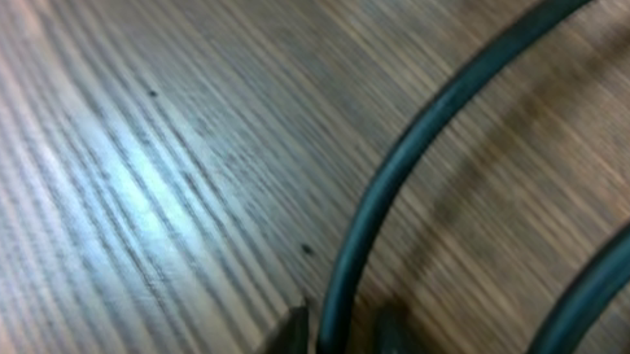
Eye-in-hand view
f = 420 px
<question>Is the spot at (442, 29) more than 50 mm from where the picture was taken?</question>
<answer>Yes.</answer>
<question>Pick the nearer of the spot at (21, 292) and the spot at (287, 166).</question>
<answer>The spot at (287, 166).</answer>
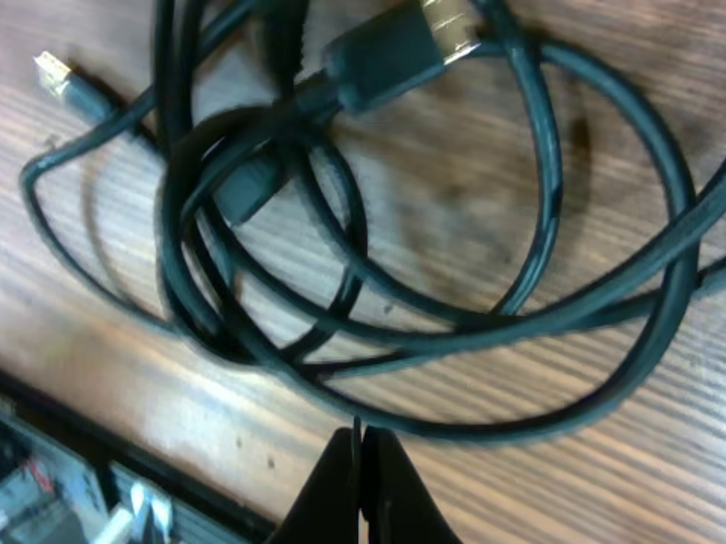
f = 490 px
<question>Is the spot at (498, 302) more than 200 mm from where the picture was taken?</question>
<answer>No.</answer>
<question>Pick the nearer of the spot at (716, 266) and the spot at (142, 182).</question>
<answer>The spot at (716, 266).</answer>
